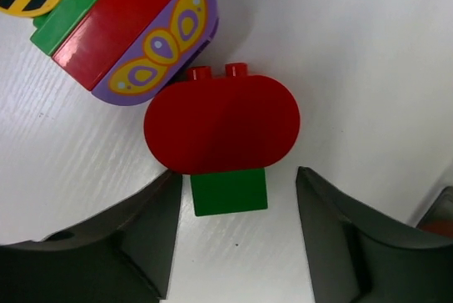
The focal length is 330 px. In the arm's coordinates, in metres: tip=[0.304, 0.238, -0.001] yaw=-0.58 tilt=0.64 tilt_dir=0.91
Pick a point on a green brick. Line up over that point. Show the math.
Green brick: pixel (53, 29)
Where the gripper would land: (238, 177)
Error right in the image ≈ -0.068 m
Error up in the image ≈ 0.064 m
Image right, in the arm's axes = (cos(yaw), sin(yaw)) = (cos(-0.58), sin(-0.58)) = (0.836, -0.548)
Image up, in the arm's axes = (-sin(yaw), cos(yaw)) = (0.548, 0.836)
Move = error right * image right + error up * image up = -0.068 * (0.836, -0.548) + 0.064 * (0.548, 0.836) = (-0.022, 0.091) m
New position = tip + move = (0.304, 0.238) + (-0.022, 0.091) = (0.282, 0.329) m
Distance to move = sqrt((-0.022)^2 + 0.091^2) = 0.094 m
Already lined up (within 0.02 m)? 0.094 >= 0.02, so no
